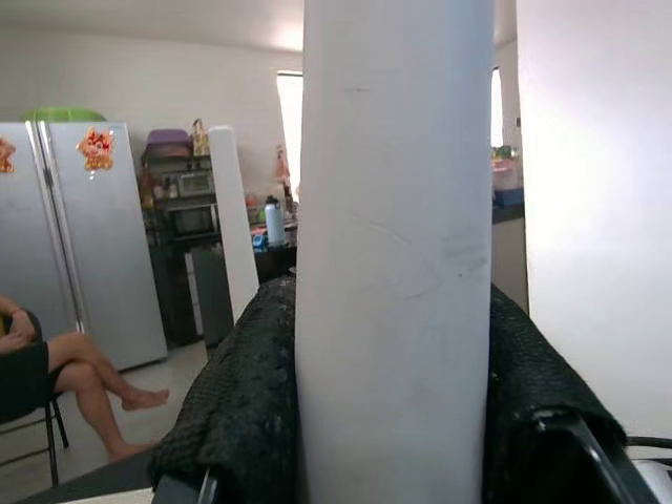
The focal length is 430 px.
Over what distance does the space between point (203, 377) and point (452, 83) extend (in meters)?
0.054

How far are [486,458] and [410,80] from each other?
2.14 inches

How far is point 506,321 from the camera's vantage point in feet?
0.231

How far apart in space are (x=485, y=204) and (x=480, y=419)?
31mm

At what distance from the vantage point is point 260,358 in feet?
0.207

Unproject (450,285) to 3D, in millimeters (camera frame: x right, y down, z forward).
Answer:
(15, 5, 59)

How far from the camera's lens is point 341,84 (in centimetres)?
6.0

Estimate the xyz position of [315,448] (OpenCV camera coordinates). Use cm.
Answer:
(-0.3, 2.9, 6.2)

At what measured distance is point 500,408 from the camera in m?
0.059

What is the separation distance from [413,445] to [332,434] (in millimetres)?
11

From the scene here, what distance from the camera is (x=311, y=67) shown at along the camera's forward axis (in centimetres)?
6.4

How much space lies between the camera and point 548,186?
2.742 ft

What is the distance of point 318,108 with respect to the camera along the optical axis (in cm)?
6.3

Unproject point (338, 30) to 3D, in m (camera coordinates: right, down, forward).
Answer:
(0.000, -0.031, 0.060)

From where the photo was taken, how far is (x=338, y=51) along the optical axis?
6.0 centimetres

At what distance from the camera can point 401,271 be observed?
57 millimetres
